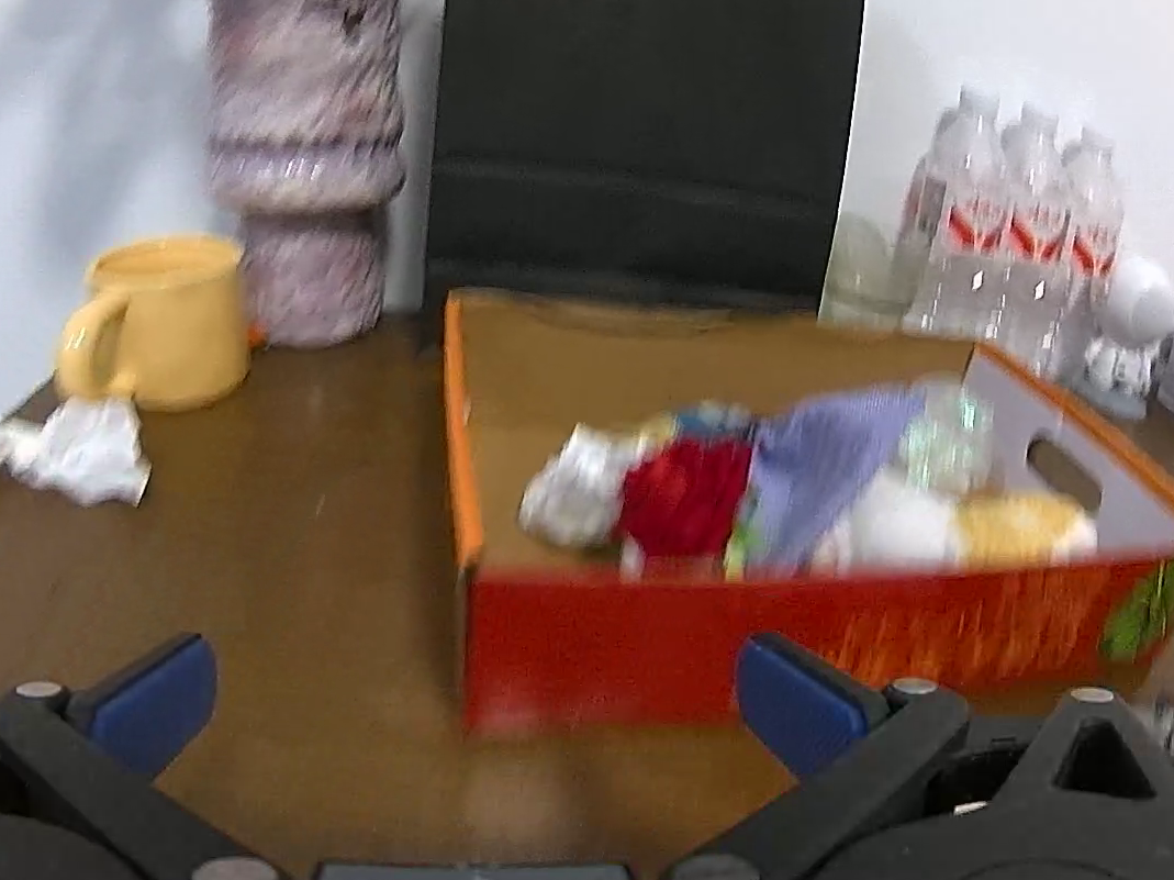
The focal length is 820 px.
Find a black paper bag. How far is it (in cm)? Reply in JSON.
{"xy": [649, 60], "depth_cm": 43.9}
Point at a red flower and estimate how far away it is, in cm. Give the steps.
Location: (680, 497)
Endpoints: (622, 488), (738, 504)
Span in pixels = √((738 - 622)² + (504 - 488)²) = 117 px
True span ≈ 4.2 cm
Distance from the camera = focal length × true span / span in pixels = 820 × 4.2 / 117 = 29.4 cm
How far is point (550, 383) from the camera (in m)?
0.43
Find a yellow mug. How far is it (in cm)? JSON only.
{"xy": [161, 338], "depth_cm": 42.3}
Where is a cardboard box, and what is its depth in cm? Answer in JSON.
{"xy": [565, 641], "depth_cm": 22.7}
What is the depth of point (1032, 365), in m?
0.57
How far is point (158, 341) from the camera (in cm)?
42.3
